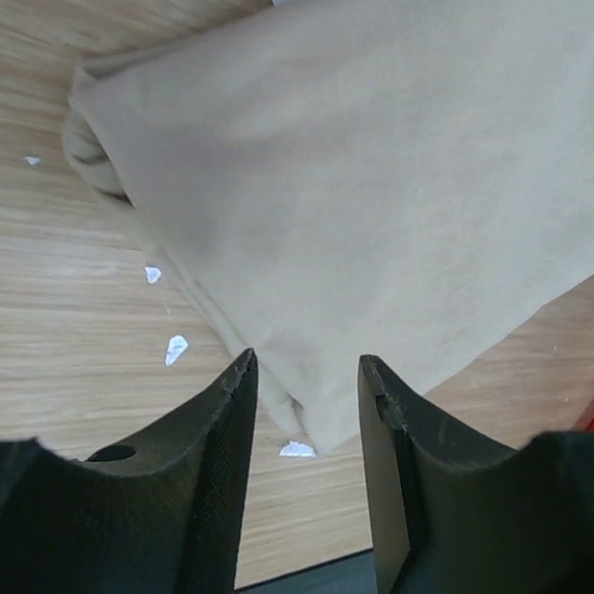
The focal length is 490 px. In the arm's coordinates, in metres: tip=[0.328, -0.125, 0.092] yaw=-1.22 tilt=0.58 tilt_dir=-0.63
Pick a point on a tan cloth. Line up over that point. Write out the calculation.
Tan cloth: pixel (385, 178)
Going straight down, the gripper lands at: (233, 266)
Offset right in the image ≈ 0.070 m
Offset up in the image ≈ 0.028 m
Image right, in the arm's axes = (cos(yaw), sin(yaw)) = (cos(-1.22), sin(-1.22)) = (0.344, -0.939)
Image up, in the arm's axes = (-sin(yaw), cos(yaw)) = (0.939, 0.344)
Move = offset right * image right + offset up * image up = 0.070 * (0.344, -0.939) + 0.028 * (0.939, 0.344) = (0.050, -0.056) m
New position = tip + move = (0.328, -0.125) + (0.050, -0.056) = (0.378, -0.181) m
Length of the move = sqrt(0.050^2 + (-0.056)^2) = 0.075 m
Already lined up (within 0.02 m)? 0.075 >= 0.02, so no
